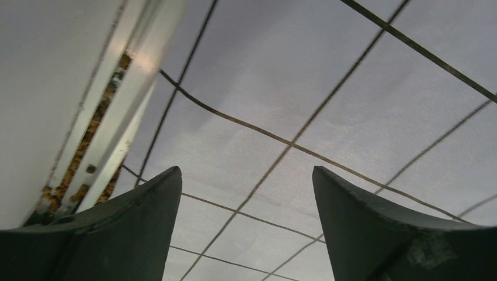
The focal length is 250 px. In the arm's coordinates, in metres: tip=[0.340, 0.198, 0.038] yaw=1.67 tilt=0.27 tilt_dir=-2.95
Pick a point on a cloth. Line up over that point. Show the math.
Cloth: at (305, 94)
Where the gripper would land: (248, 146)
Error right in the image ≈ 0.033 m
Error up in the image ≈ 0.039 m
Image right, in the arm's axes = (cos(yaw), sin(yaw)) = (cos(1.67), sin(1.67)) = (-0.099, 0.995)
Image up, in the arm's axes = (-sin(yaw), cos(yaw)) = (-0.995, -0.099)
Move = error right × image right + error up × image up = 0.033 × (-0.099, 0.995) + 0.039 × (-0.995, -0.099) = (-0.042, 0.029) m
New position = tip + move = (0.340, 0.198) + (-0.042, 0.029) = (0.298, 0.227) m
Distance to move = √((-0.042)² + 0.029²) = 0.051 m
Already lined up (within 0.02 m)? 0.051 ≥ 0.02, so no
